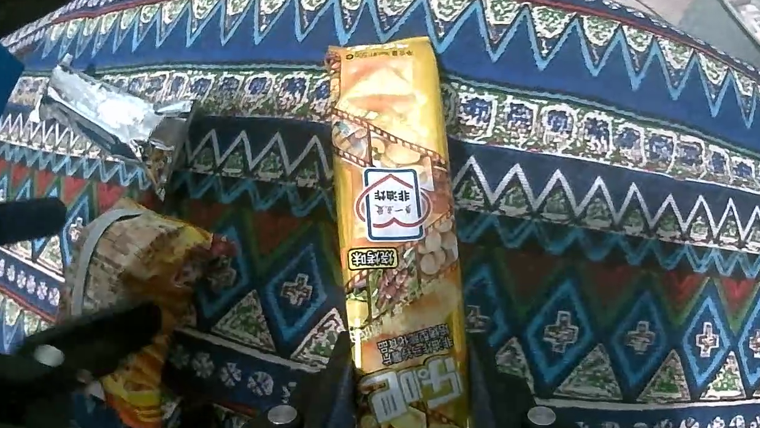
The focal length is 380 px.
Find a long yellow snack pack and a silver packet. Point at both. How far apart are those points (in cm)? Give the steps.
Long yellow snack pack: at (399, 250), depth ≈ 11.2 cm
Silver packet: at (140, 131), depth ≈ 13.4 cm
Offset in the image plane ≈ 13.2 cm
Depth offset = 13.4 − 11.2 = 2.2 cm
Distance = √(offset in the image plane² + depth offset²) = √(13.2² + 2.2²) = 13.4 cm
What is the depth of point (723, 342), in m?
0.124
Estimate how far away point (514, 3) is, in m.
0.147
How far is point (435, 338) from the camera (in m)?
0.107
